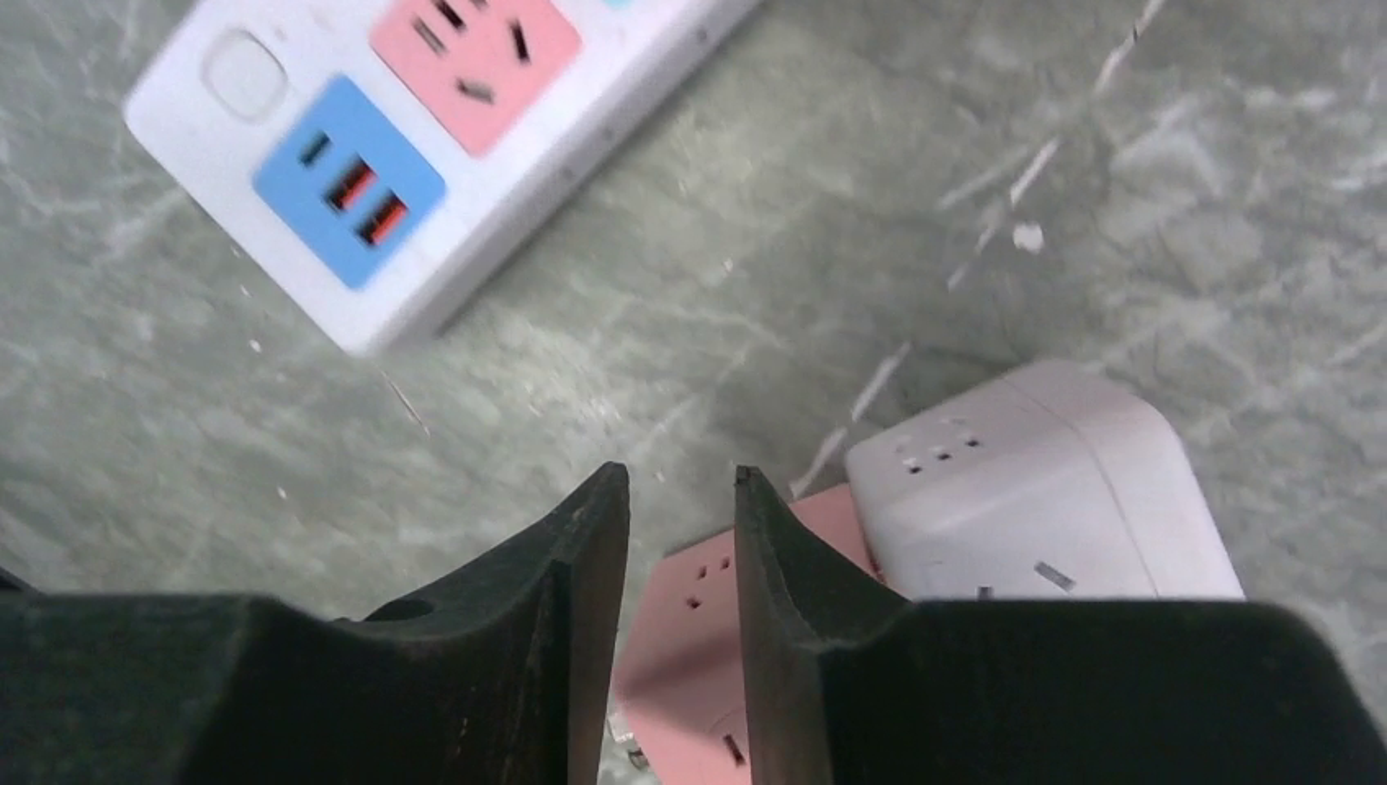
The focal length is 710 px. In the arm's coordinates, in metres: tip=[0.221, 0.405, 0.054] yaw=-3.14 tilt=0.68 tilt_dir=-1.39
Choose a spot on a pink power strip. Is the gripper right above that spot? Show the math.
Pink power strip: at (676, 677)
Spot straight below the gripper: (708, 427)
Offset right in the image ≈ 0.003 m
Offset up in the image ≈ -0.033 m
Image right, in the arm's axes = (cos(yaw), sin(yaw)) = (cos(-3.14), sin(-3.14)) = (-1.000, -0.002)
Image up, in the arm's axes = (-sin(yaw), cos(yaw)) = (0.002, -1.000)
Move = offset right × image right + offset up × image up = 0.003 × (-1.000, -0.002) + (-0.033) × (0.002, -1.000) = (-0.003, 0.033) m
Goal = tip + move = (0.221, 0.405) + (-0.003, 0.033) = (0.218, 0.438) m
Length of the move = √((-0.003)² + 0.033²) = 0.033 m
Lined up (within 0.02 m)? 0.033 ≥ 0.02, so no
